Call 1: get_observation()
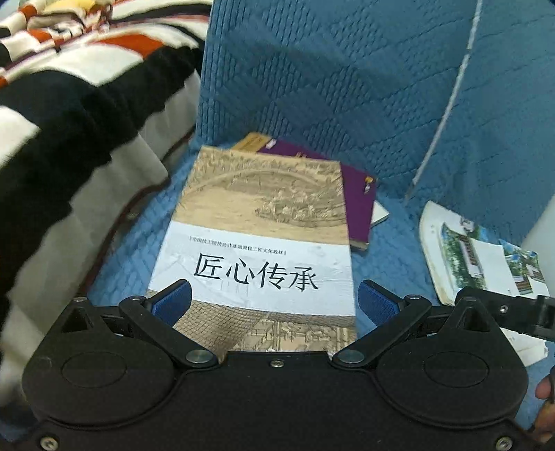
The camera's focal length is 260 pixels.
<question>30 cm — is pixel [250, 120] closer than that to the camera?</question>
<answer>No</answer>
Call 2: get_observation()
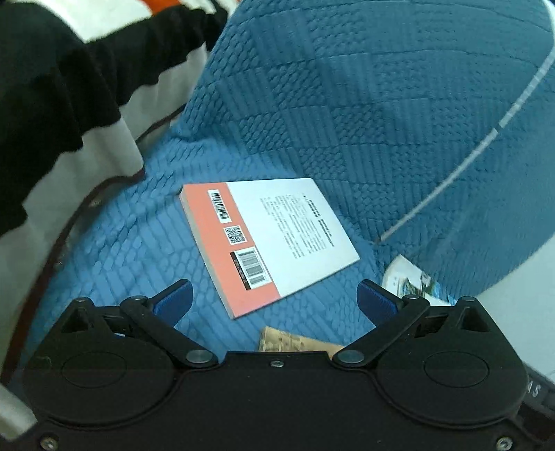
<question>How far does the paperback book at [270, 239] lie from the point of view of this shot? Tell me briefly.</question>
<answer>Close to 29.6 cm.</answer>
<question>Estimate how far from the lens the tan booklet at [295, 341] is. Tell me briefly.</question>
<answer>Looks like 24.1 cm.</answer>
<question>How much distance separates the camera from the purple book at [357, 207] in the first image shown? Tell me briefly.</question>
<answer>The camera is 32.8 cm from the purple book at [357, 207] in the first image shown.</answer>
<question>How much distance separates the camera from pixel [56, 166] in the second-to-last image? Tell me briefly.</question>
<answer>Pixel [56, 166] in the second-to-last image sits about 15.9 cm away.</answer>
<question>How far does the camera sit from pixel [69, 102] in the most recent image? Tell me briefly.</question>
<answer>Approximately 12.6 cm.</answer>
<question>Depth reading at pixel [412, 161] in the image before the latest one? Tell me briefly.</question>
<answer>About 35.0 cm from the camera.</answer>
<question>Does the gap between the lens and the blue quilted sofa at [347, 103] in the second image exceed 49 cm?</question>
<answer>No</answer>
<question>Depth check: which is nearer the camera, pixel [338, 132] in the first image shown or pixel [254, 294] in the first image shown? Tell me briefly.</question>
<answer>Pixel [254, 294] in the first image shown is nearer the lens.</answer>
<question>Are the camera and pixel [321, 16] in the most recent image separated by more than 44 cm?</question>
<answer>No</answer>
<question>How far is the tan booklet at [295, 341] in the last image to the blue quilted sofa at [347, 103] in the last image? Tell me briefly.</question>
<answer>Straight line: 28.6 cm.</answer>
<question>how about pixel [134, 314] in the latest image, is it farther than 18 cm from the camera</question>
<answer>No</answer>
